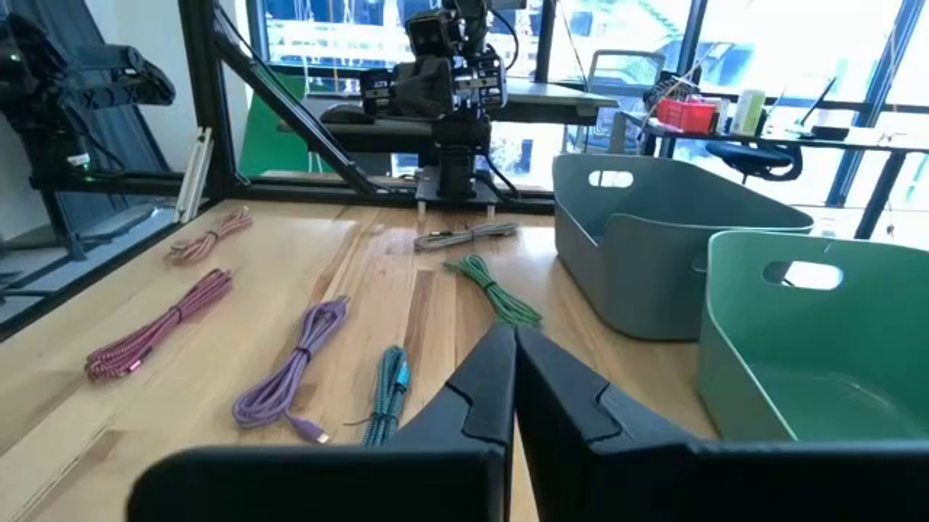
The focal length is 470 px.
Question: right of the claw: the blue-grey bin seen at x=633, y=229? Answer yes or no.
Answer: yes

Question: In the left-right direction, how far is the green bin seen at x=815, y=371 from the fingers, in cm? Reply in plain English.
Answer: The sideways correction needed to align the end effector with the green bin seen at x=815, y=371 is 28.0 cm right.

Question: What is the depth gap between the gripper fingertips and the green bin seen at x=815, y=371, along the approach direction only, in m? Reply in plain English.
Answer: Only counting the approach direction, the green bin seen at x=815, y=371 is forward of the fingertip plane by 0.242 m.

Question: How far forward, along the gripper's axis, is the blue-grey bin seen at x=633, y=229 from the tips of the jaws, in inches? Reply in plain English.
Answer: The axial distance from the jaws to the blue-grey bin seen at x=633, y=229 is 10.9 in.

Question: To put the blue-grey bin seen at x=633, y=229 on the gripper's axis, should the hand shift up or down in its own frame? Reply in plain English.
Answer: To aim directly at the blue-grey bin seen at x=633, y=229, the end effector must shift, in its own frame, down.

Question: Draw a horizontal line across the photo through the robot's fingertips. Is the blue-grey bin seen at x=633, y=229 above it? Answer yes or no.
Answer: Yes.

